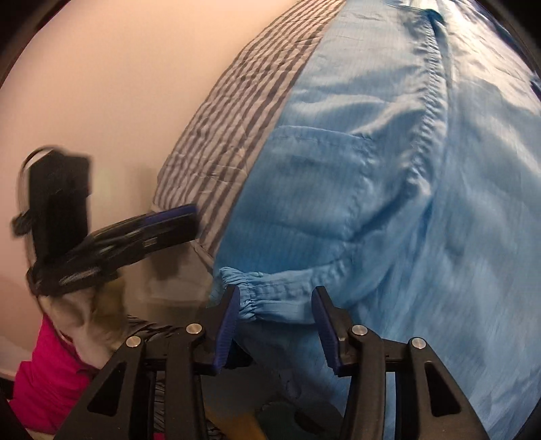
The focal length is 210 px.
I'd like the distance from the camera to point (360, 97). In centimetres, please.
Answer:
13.5
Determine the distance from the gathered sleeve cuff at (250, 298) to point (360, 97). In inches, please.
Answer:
7.1
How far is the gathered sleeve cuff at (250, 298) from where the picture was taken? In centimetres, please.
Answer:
13.9
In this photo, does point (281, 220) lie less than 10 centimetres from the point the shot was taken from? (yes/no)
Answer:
No
